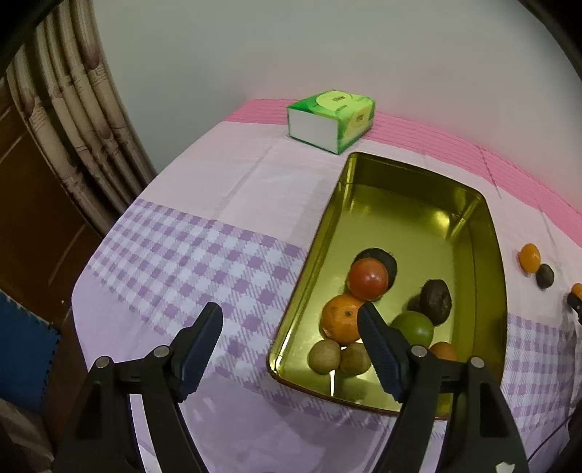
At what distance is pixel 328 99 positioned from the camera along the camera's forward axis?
0.966 feet

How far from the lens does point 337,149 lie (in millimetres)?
304

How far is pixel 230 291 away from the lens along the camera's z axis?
19.7 cm

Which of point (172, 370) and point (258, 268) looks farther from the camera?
point (258, 268)

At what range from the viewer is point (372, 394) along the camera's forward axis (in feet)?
0.451

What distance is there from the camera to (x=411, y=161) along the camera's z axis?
0.980ft

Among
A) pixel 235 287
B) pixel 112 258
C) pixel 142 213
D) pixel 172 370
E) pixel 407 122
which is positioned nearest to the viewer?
pixel 172 370

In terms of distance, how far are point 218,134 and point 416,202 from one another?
37.0cm

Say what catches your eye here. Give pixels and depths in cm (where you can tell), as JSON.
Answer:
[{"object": "green tissue box", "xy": [331, 118], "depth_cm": 27.1}, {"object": "curtain", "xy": [73, 127]}, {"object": "gold tin", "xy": [418, 218], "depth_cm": 23.0}]

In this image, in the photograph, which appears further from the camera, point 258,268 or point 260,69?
point 260,69

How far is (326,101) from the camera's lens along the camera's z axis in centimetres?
29.2

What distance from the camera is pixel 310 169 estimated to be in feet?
0.960

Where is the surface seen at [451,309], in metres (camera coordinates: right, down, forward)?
(0.155, 0.060, 0.167)

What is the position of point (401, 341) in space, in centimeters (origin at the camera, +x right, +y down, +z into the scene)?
(4.6, 3.9, 7.8)

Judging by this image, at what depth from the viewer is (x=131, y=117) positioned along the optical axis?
680mm

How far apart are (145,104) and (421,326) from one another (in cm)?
101.1

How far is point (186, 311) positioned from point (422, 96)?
54.9 centimetres

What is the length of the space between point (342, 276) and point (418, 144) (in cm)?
31.3
